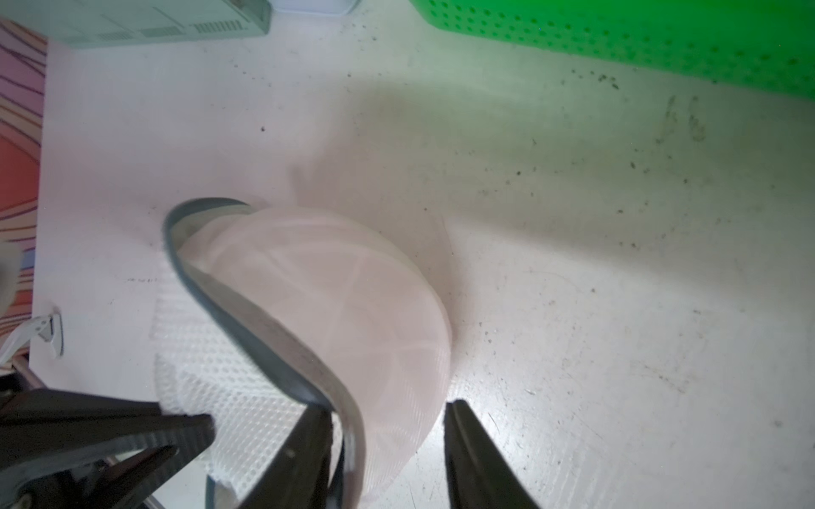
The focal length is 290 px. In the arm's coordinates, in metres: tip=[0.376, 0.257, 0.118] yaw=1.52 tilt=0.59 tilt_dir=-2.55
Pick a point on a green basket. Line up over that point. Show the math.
Green basket: pixel (728, 57)
Spot straight below the gripper: (453, 334)
Gap right in the picture ≈ 0.121 m
Gap up in the picture ≈ 0.129 m
Picture right, in the arm's axes = (cos(yaw), sin(yaw)) = (cos(1.52), sin(1.52)) = (0.051, 0.999)
Picture up, in the arm's axes = (-sin(yaw), cos(yaw)) = (-0.999, 0.051)
Move = gap right × picture right + gap up × picture up = 0.121 × (0.051, 0.999) + 0.129 × (-0.999, 0.051) = (-0.123, 0.127) m
Goal = tip + move = (0.376, 0.257) + (-0.123, 0.127) = (0.253, 0.384) m
Distance to move = √((-0.123)² + 0.127²) = 0.177 m
Lined up already (within 0.02 m)? 0.177 ≥ 0.02, so no
